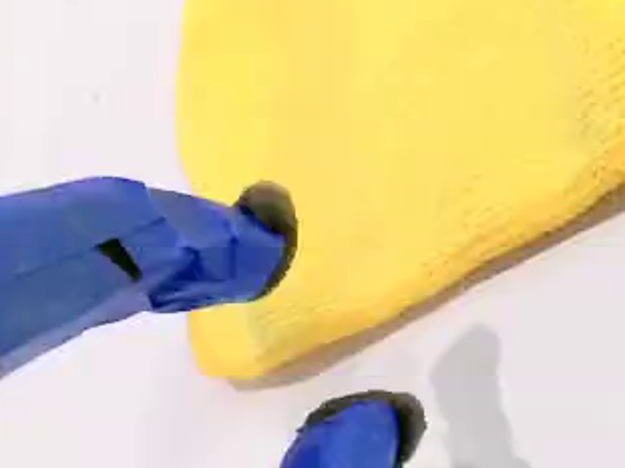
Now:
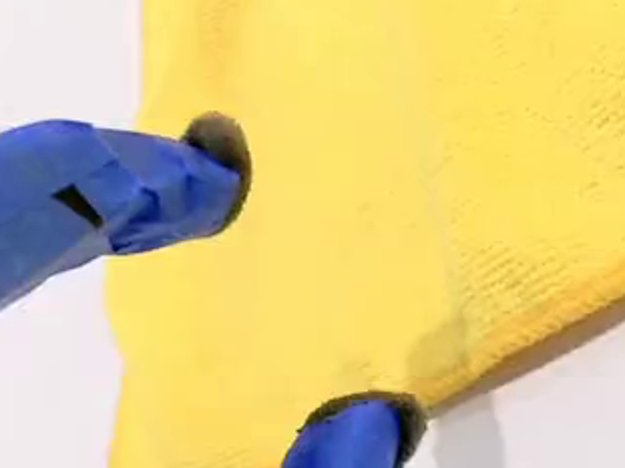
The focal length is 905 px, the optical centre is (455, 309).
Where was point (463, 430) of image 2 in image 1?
[573, 251]
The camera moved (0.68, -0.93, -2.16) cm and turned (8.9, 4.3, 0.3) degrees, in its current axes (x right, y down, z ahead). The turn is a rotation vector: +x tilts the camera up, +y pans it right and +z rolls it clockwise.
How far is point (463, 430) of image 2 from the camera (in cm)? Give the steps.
In image 1: (573, 251)
Lens distortion: small
Corrected for the turn = (573, 251) rotated by (-8.9, -4.3, -0.3) degrees = (505, 391)
Shift in x = 505 − 463 = 42 px
Pixels from centre = 505 − 455 = 50 px
Depth = (focal length × move right − pixels from centre × move ahead) ÷ shift = (905 × 0.68 − 50 × (-2.16)) ÷ 42 = (615.4 − (-108)) ÷ 42 = 723.4 ÷ 42 = 17.2 cm
